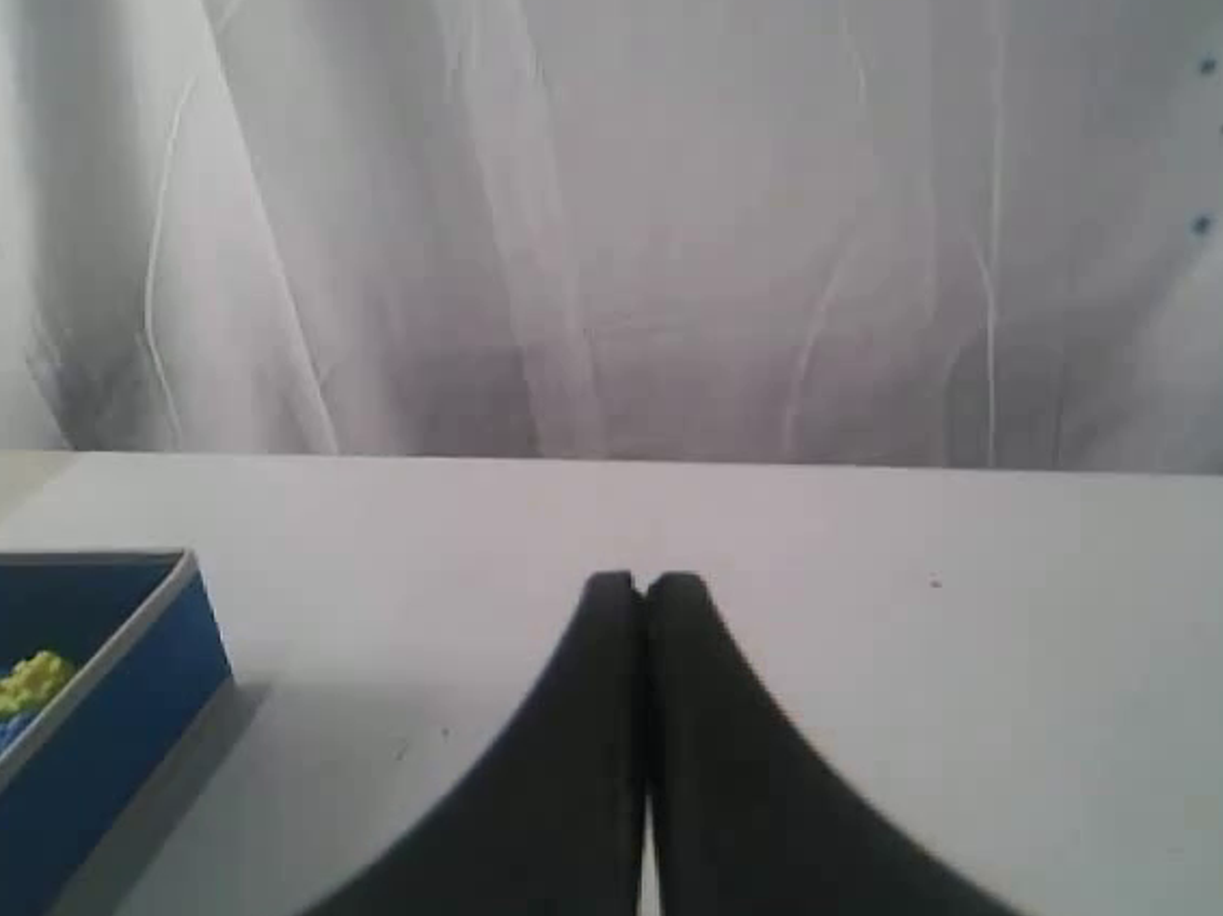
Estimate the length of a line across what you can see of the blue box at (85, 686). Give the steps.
True size ≈ 16.3 cm
Opposite edges: (85, 554), (85, 856)
Size in pixels = 856 − 554 = 302 px
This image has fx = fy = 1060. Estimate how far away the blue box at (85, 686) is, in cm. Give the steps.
Distance from the camera = focal length × true size ÷ size in pixels = 1060 × 16.3 ÷ 302 = 57.2 cm
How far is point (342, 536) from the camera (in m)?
0.764
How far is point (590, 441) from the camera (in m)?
0.958
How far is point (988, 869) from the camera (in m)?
0.467
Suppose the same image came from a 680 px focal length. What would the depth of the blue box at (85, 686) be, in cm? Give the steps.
Distance from the camera = focal length × true size ÷ size in pixels = 680 × 16.3 ÷ 302 = 36.7 cm
